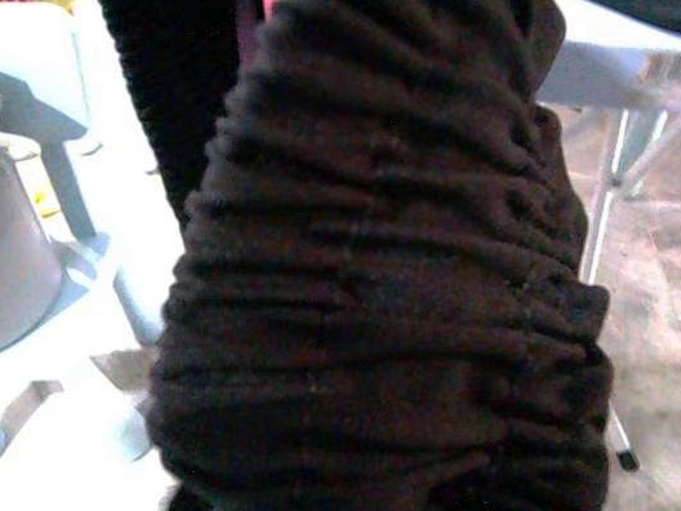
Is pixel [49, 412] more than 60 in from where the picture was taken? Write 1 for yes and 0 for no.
0
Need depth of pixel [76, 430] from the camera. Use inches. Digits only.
37.4
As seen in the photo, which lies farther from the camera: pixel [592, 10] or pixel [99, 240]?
pixel [99, 240]
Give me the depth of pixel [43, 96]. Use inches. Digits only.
29.1
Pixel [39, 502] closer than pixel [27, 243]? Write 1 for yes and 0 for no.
0
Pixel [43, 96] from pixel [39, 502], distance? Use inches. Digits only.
26.0
